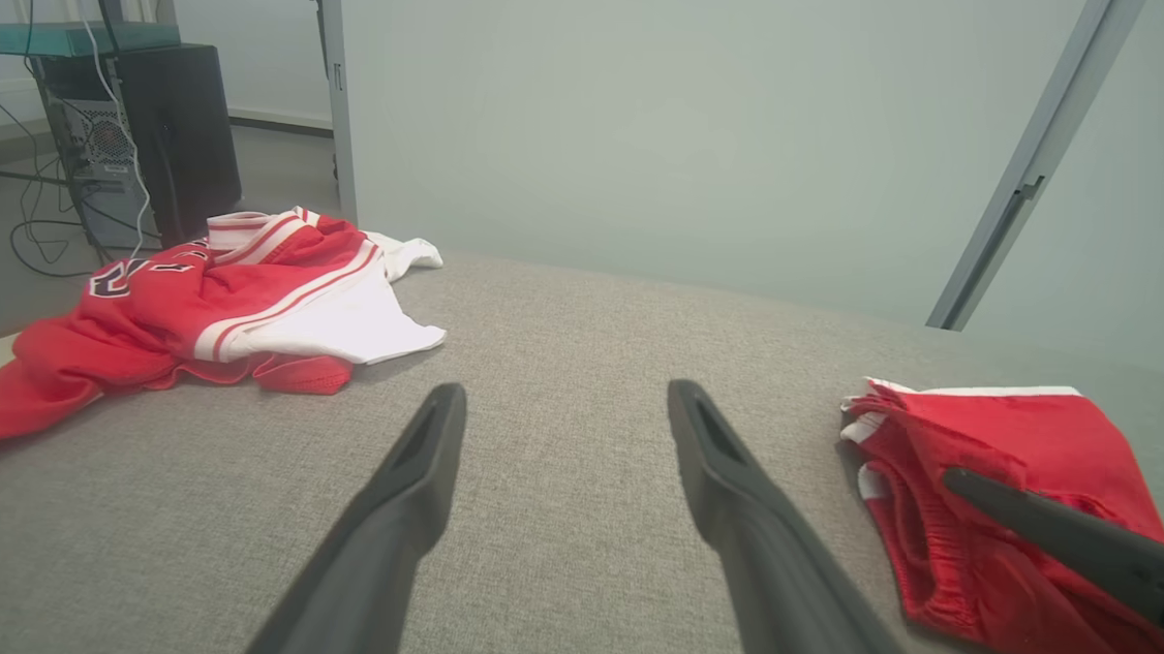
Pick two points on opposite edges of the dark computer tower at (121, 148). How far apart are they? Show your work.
Physical size: about 43.8 cm
Opposite edges: (63, 159), (230, 128)
Size in the image = sqrt((230 - 63)^2 + (159 - 128)^2) = 170 px
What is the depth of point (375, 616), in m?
0.063
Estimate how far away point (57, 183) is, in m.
1.580
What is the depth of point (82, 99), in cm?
105.9
